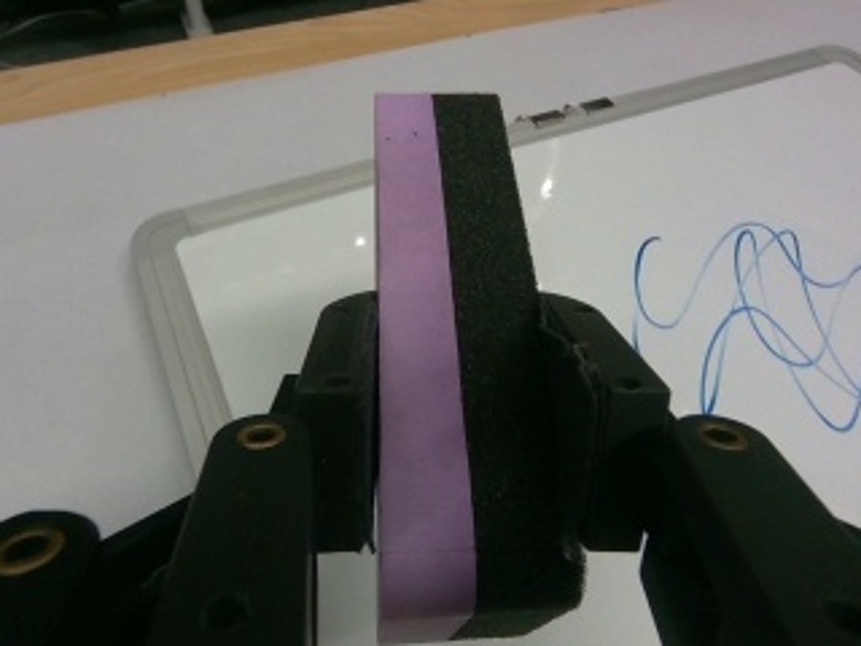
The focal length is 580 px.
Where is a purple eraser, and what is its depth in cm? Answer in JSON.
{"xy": [426, 566], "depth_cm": 8.1}
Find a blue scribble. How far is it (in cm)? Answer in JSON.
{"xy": [752, 246], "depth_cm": 26.6}
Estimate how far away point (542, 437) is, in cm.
9.0
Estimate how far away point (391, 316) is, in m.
0.100
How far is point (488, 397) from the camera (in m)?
0.093
